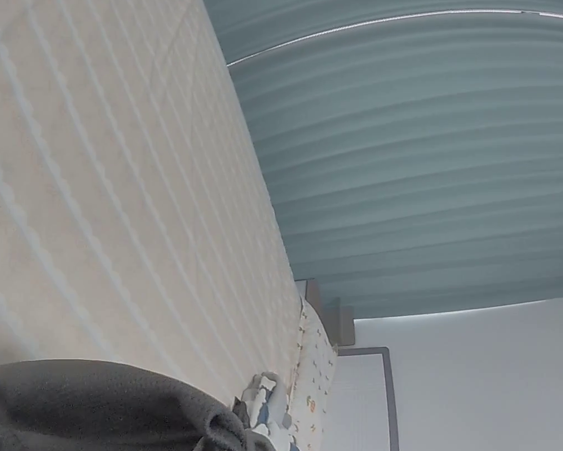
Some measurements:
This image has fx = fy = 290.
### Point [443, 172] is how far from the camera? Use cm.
146.3

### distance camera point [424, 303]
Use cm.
180.8

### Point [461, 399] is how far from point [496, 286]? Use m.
0.824

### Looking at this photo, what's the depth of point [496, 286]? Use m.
1.661

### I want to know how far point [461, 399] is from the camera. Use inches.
46.5

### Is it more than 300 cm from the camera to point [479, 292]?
Nope

